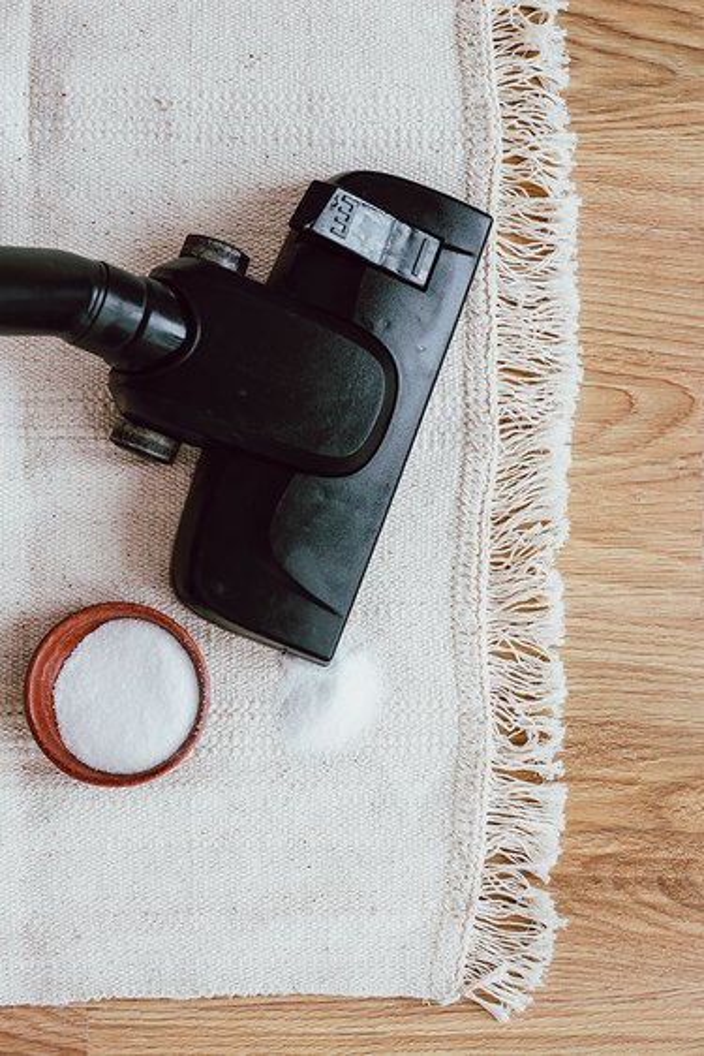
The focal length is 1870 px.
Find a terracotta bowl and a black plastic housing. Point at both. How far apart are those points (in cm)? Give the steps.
Terracotta bowl: pixel (57, 660), depth ~ 103.9 cm
Black plastic housing: pixel (327, 519), depth ~ 104.8 cm
Gap in the image plane ~ 16.9 cm
Depth gap = 104.8 - 103.9 = 0.9 cm
Straight-line distance = sqrt(gap in the image plane**2 + depth gap**2) = sqrt(16.9**2 + 0.9**2) = 16.9 cm
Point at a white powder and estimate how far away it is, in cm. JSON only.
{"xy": [126, 698], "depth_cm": 104.3}
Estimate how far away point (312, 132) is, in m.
1.108
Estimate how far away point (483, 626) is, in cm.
110.6
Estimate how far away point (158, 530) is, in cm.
108.8
